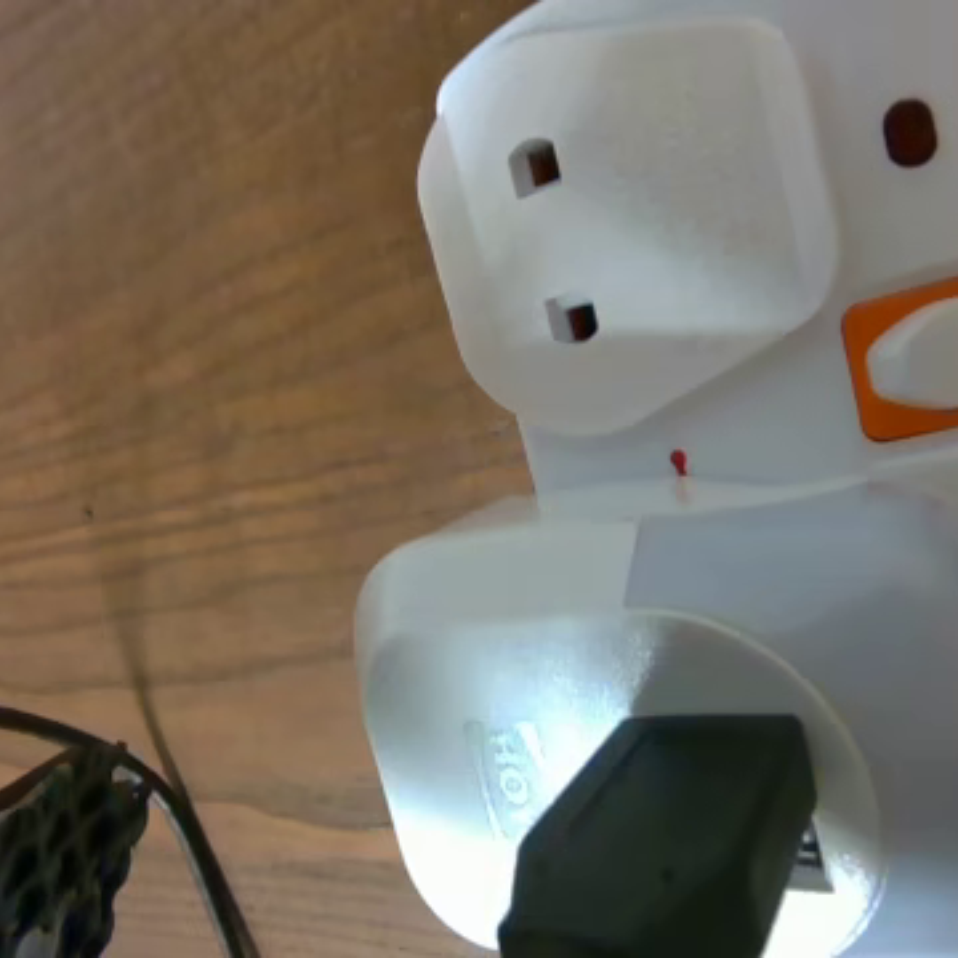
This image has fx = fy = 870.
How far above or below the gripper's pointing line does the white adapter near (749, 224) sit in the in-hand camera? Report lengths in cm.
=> up: 5.7 cm
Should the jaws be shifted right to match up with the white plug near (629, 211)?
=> yes
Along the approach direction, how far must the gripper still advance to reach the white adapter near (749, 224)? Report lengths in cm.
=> 2.3 cm
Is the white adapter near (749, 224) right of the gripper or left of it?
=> right
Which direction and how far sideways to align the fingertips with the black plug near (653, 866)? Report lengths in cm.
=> right: 0.9 cm
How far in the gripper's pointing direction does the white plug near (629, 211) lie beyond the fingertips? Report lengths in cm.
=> 3.0 cm
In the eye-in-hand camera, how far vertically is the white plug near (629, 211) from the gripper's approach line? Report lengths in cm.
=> up: 5.8 cm
